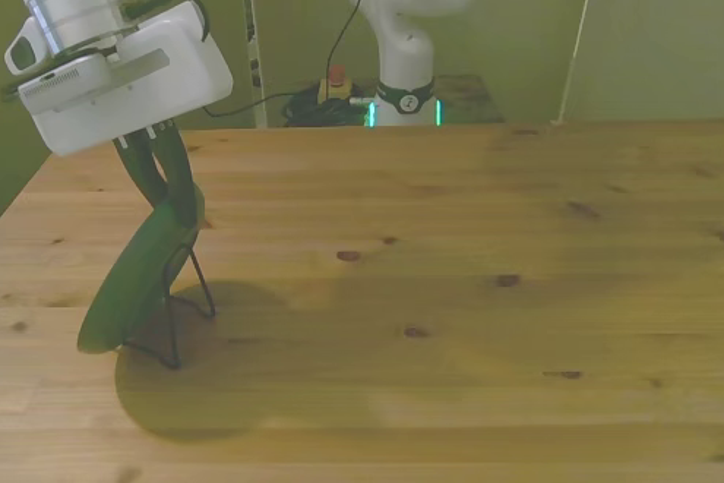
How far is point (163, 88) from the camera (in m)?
0.463
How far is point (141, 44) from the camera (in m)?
0.456
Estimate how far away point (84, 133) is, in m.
0.512
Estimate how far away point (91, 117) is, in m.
0.502
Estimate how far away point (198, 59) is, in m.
0.443
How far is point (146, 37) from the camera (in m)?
0.451
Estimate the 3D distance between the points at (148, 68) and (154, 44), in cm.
2.2
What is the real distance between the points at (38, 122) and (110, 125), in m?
0.079
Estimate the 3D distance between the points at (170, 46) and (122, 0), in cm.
6.0
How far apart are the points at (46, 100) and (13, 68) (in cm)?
3.7
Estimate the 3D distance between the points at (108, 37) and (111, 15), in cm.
2.0
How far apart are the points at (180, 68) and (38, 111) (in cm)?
16.3
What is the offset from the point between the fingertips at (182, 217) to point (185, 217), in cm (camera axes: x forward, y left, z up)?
-1.6, -0.7, 0.1
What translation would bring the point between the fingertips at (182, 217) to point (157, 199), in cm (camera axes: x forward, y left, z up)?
-1.2, 2.0, 1.7
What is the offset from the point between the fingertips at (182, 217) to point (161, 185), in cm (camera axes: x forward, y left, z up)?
-0.3, 1.8, 3.0
